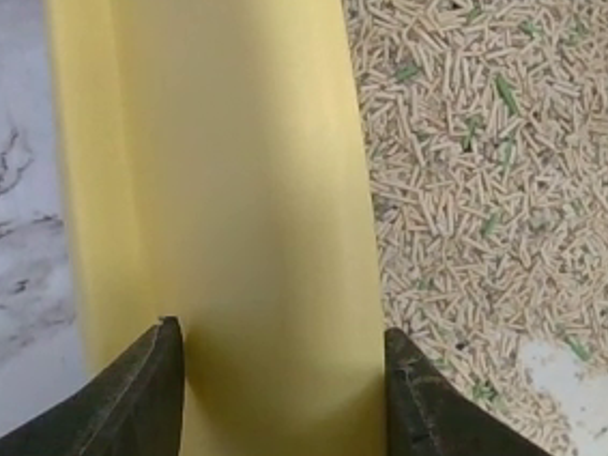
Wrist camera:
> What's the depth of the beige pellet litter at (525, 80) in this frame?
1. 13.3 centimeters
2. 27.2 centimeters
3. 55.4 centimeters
2.
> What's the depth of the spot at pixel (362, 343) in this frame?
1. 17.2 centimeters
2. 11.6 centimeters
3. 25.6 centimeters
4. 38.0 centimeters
2.
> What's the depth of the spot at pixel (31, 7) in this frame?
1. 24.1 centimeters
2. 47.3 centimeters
1.
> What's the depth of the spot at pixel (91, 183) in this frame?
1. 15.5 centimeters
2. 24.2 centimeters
1.
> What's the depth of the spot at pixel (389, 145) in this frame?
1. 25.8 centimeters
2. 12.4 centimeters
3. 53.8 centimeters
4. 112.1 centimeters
1.
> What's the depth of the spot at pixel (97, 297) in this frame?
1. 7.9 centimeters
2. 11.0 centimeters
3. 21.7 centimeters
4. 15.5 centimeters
4.
